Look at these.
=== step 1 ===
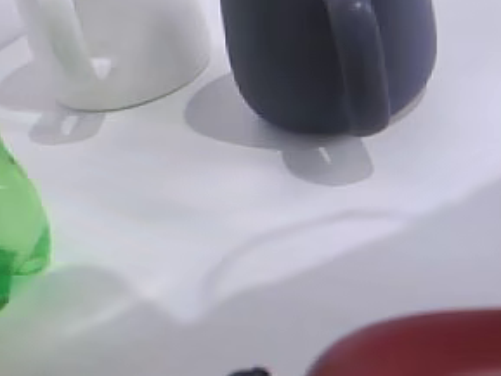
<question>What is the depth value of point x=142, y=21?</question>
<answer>approx. 41 centimeters</answer>
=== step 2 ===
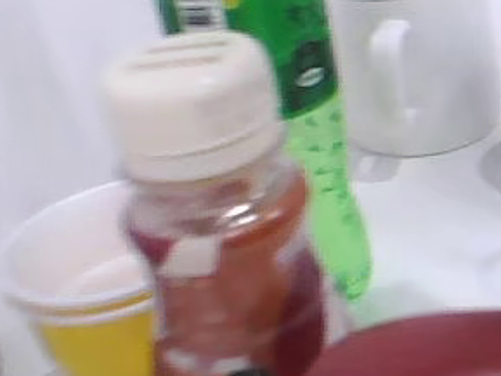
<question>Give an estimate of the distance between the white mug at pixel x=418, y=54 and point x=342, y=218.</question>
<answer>approx. 13 centimeters</answer>
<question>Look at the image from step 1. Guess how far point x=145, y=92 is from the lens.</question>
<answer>approx. 42 centimeters</answer>
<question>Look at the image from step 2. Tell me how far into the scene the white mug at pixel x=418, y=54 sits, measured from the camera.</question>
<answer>approx. 43 centimeters</answer>
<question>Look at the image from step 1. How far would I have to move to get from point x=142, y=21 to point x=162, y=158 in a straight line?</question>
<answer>approx. 8 centimeters</answer>
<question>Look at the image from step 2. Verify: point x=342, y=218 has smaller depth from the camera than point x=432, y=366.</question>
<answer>no</answer>
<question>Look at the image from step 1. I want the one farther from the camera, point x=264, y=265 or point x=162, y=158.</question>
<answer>point x=162, y=158</answer>
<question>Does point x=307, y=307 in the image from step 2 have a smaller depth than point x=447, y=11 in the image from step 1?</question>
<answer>yes</answer>
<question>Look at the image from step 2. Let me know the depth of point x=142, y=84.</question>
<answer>approx. 15 centimeters</answer>
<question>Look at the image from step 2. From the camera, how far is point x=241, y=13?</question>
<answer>approx. 28 centimeters</answer>
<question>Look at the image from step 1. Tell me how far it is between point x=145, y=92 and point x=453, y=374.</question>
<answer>approx. 36 centimeters</answer>
